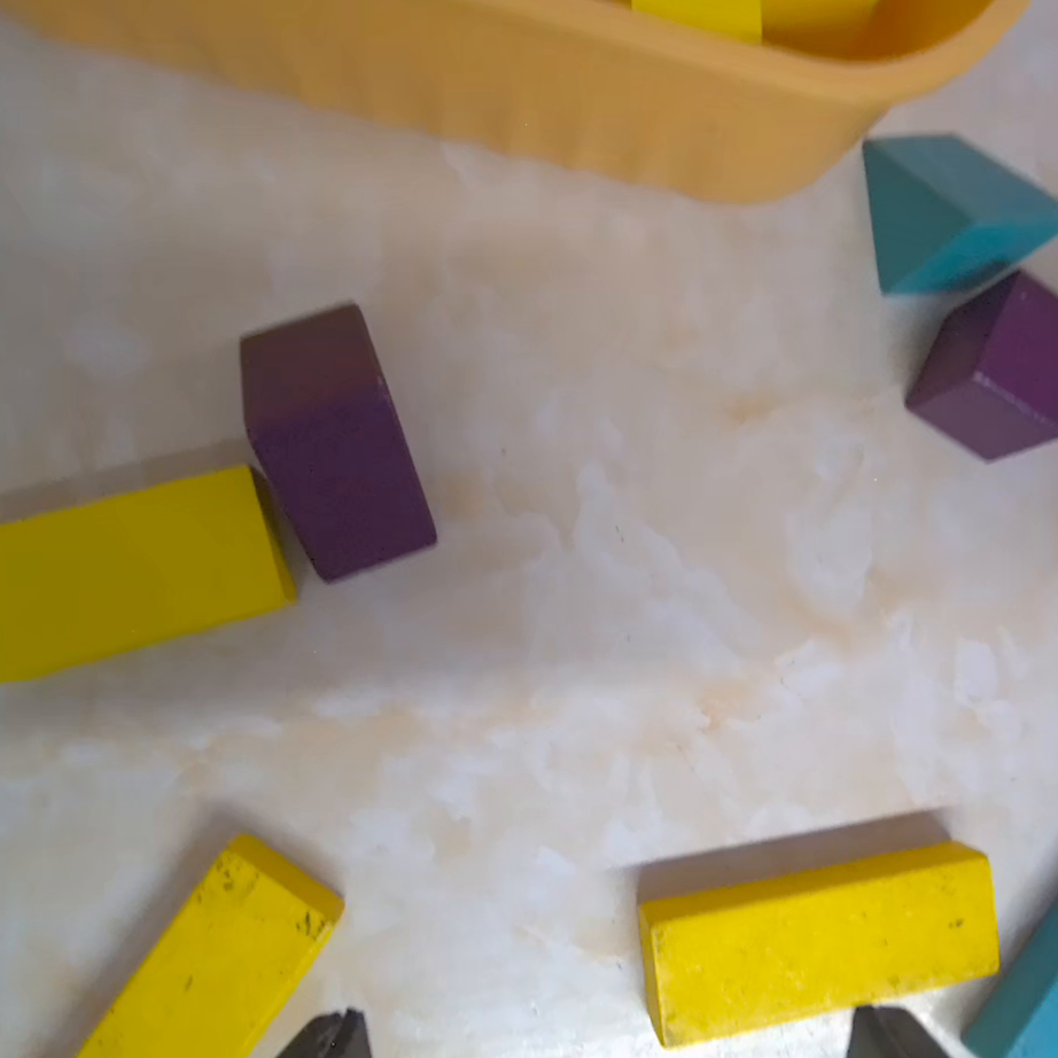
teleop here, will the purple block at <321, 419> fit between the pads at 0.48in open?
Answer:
no
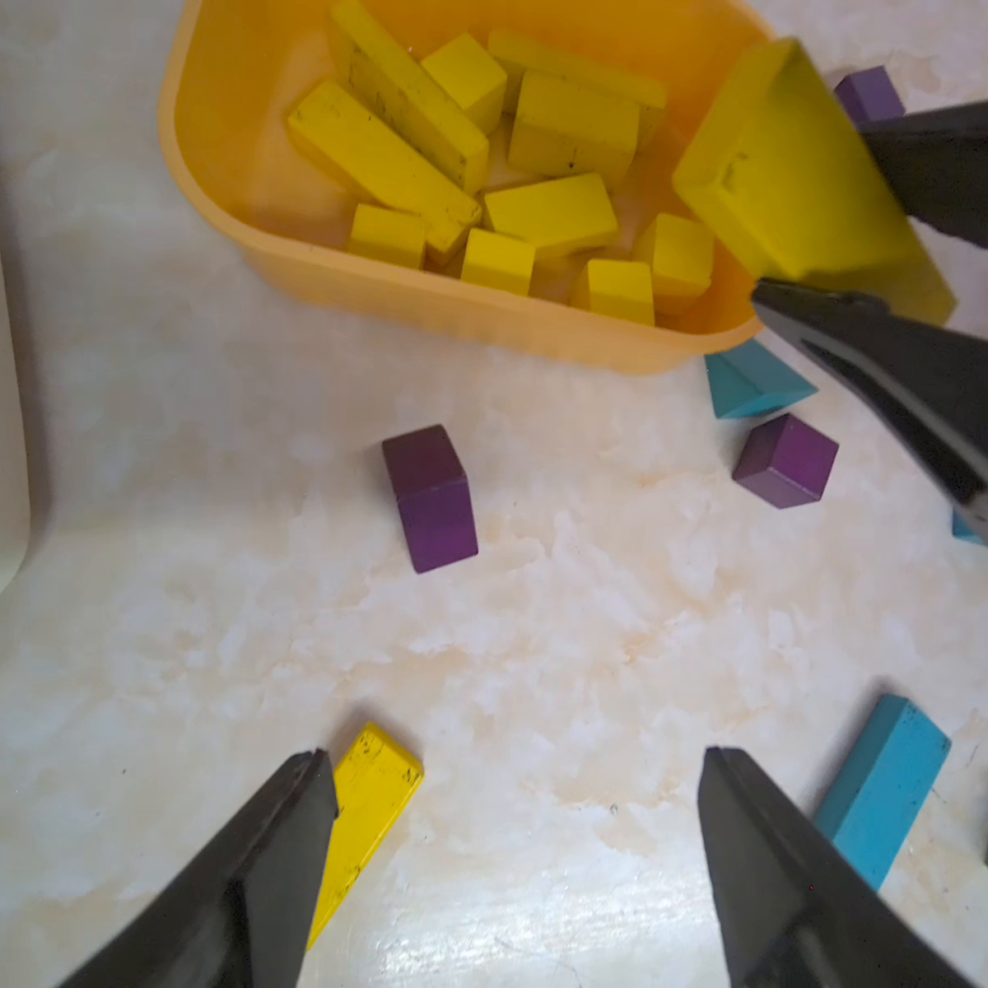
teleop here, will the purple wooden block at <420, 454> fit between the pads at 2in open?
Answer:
yes
